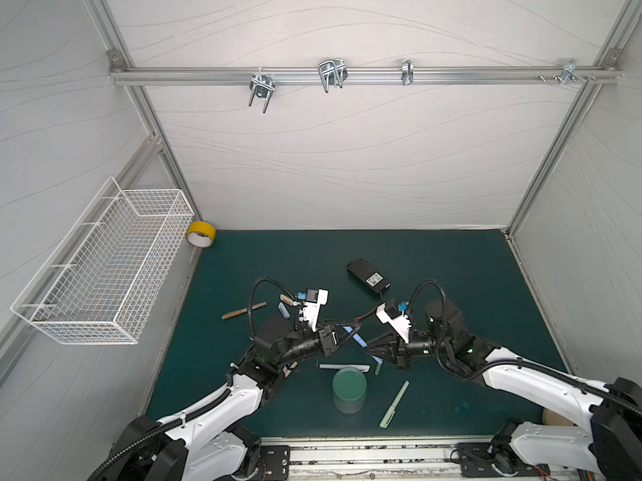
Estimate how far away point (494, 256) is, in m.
1.191
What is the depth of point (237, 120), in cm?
92.7
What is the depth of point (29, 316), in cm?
54.8
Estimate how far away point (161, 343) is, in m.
0.990
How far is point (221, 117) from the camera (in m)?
0.929
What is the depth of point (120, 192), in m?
0.769
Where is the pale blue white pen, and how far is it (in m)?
(364, 368), 0.891 m
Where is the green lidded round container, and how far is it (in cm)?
(349, 385), 76.5 cm
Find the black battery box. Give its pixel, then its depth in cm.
(360, 269), 110.4 cm
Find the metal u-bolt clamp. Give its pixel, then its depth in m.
(265, 86), 0.814 m
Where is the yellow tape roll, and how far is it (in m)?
(198, 235), 1.229 m
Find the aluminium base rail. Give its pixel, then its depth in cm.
(425, 458), 77.1 cm
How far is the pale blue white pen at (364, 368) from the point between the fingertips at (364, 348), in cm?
16.8
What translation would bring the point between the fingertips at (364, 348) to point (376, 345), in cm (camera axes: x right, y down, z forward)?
2.6, -1.4, -3.0
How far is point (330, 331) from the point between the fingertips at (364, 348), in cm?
10.8
